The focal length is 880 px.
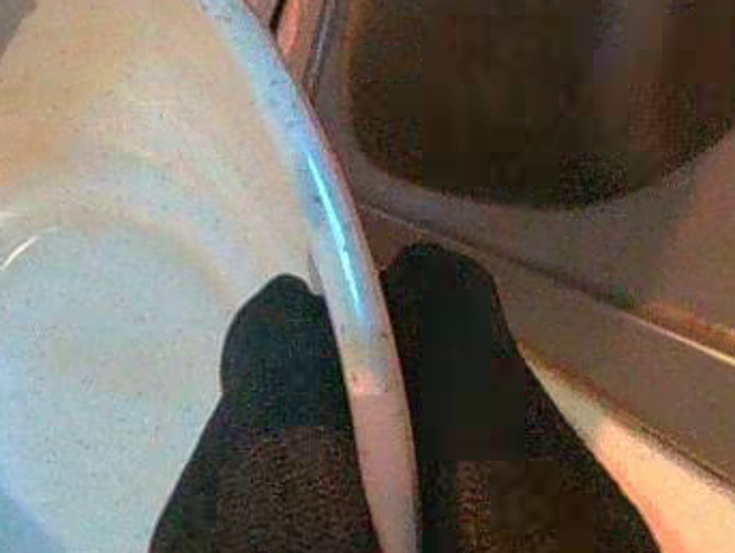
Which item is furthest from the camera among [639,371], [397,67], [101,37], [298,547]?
[397,67]

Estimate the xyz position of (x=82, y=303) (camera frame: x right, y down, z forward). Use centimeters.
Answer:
(-4.8, 0.5, 14.1)

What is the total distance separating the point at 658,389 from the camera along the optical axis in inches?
7.22

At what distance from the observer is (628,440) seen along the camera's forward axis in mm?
190

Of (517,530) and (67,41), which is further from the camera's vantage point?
(67,41)

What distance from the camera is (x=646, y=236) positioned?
0.654 ft

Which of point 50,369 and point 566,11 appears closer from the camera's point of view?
point 50,369

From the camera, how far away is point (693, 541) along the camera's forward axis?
170mm

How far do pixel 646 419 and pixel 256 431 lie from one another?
136mm

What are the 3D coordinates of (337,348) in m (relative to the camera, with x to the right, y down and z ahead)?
(-0.003, 0.006, 0.074)

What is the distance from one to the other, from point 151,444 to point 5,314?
0.038 meters

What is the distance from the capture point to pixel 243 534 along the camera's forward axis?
0.202 ft

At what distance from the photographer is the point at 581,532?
0.063 m

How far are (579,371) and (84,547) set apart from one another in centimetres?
11.9

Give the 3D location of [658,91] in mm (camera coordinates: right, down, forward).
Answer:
(149, -96, 460)

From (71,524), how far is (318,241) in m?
0.098

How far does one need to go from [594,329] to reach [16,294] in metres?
0.129

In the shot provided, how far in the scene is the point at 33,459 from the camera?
14.9 cm

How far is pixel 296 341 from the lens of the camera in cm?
7.4

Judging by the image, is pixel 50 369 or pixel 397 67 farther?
pixel 397 67

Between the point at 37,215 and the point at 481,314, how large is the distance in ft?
0.302

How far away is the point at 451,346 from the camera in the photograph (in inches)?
2.98

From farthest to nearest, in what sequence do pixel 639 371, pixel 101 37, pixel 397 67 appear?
pixel 397 67, pixel 639 371, pixel 101 37
